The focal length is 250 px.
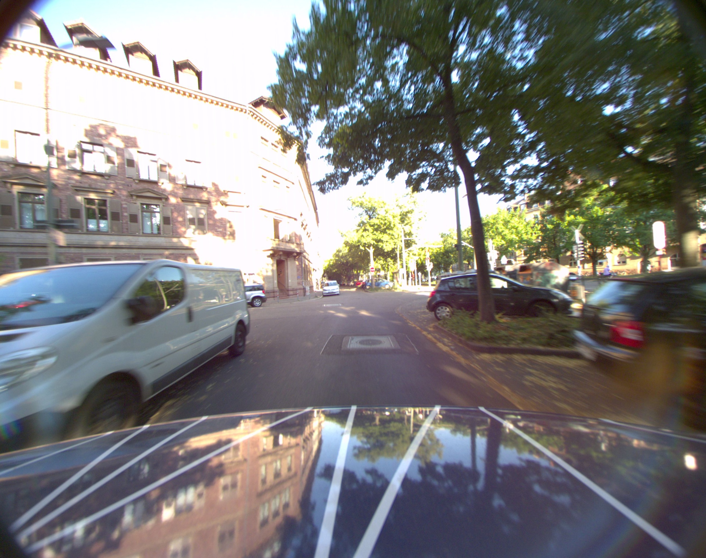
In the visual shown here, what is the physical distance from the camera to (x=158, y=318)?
331 centimetres

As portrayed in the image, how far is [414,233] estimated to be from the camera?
1389 inches

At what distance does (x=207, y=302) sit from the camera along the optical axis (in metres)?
4.30

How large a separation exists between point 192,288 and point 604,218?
48734mm

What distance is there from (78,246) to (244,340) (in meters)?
18.6

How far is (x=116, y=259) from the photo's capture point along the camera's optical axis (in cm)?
1699

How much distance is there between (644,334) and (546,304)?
4.81 metres

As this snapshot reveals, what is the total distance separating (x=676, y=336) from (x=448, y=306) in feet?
18.0

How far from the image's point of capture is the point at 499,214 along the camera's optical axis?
116 ft

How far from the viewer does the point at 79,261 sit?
16083mm

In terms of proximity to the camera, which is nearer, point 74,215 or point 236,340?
point 236,340

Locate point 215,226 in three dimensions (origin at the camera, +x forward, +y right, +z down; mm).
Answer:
(20049, -11228, -4431)

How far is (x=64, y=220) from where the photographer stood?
1576 centimetres

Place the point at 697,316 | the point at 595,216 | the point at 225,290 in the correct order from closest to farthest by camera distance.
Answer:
1. the point at 697,316
2. the point at 225,290
3. the point at 595,216

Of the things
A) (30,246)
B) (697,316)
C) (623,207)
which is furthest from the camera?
(30,246)

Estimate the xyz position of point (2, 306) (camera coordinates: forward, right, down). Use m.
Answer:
(2.35, -3.34, 0.23)

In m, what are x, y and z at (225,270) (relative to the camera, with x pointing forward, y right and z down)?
(20.38, -10.55, -0.96)

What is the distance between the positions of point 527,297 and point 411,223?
97.3ft

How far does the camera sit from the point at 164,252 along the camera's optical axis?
60.0 feet

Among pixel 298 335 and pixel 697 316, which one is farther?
pixel 298 335

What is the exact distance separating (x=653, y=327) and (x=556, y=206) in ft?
31.3

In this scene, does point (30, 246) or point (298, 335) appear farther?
point (30, 246)

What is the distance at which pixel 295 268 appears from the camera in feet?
85.0
